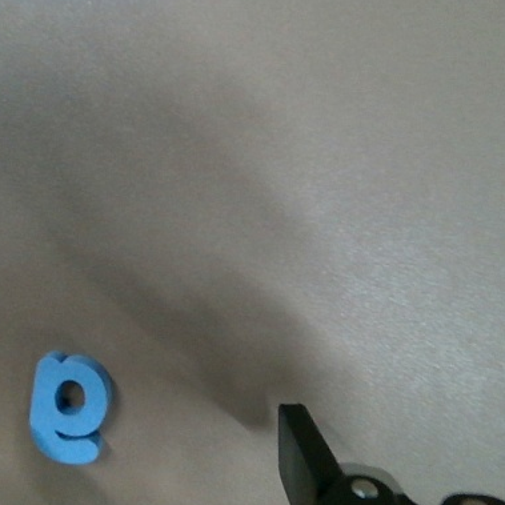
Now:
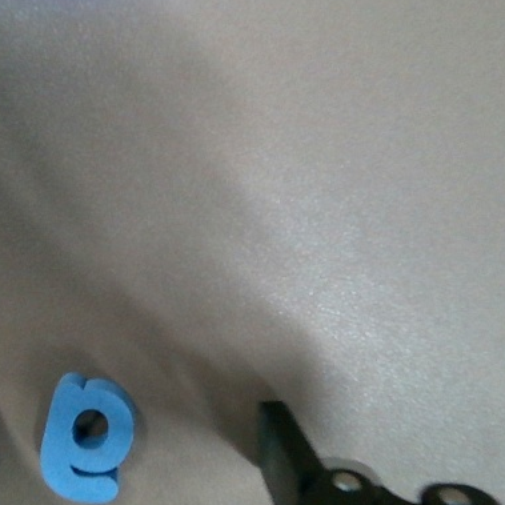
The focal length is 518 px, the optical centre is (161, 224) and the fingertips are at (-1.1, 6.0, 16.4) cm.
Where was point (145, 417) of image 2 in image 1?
[121, 387]
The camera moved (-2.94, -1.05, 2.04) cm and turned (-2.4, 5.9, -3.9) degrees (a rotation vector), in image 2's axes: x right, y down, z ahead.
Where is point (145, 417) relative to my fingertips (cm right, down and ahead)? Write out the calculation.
Same point in image 1: (121, 387)
Lens distortion: small
With the camera's turn undone = (121, 387) rotated by (2.4, -5.9, 3.9) degrees = (57, 361)
Disparity in x = 57 - 145 = -88 px
Pixels from centre = 57 - 161 = -104 px
Depth = (focal length * move right - pixels from centre * move ahead) / disparity = (518 * (-2.94) - (-104) * 2.04) / (-88) = (-1522.92 - (-212.16)) / (-88) = -1310.76 / (-88) = 14.9 cm
Right of the camera = (x - centre x) * depth / focal length = (145 - 161) * 14.9 / 518 = -0.5 cm
Down from the camera = (y - centre y) * depth / focal length = (417 - 224) * 14.9 / 518 = 5.6 cm
From the fingertips = (right, down, depth) - fingertips = (-0.5, 5.6, 14.9) - (-1.1, 6.0, 16.4) = (0.6, -0.4, -1.5) cm
Between the fingers? yes
